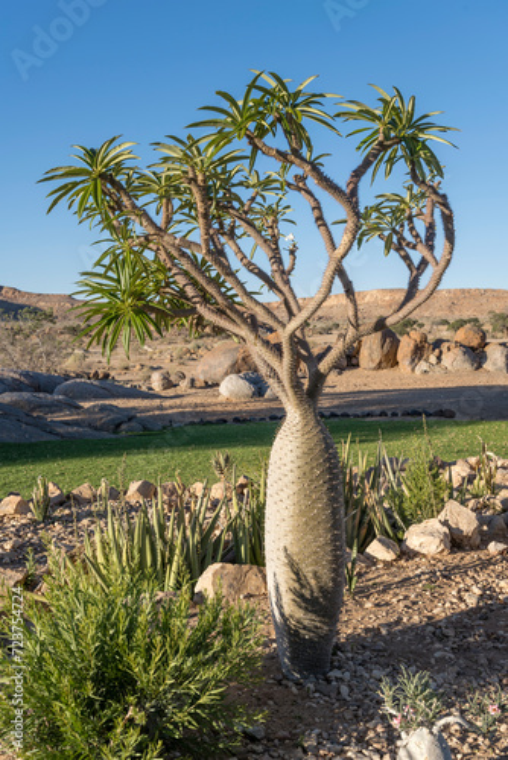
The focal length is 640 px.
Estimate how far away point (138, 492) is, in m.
7.102
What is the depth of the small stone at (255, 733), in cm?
257.5
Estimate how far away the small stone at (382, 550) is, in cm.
481.6
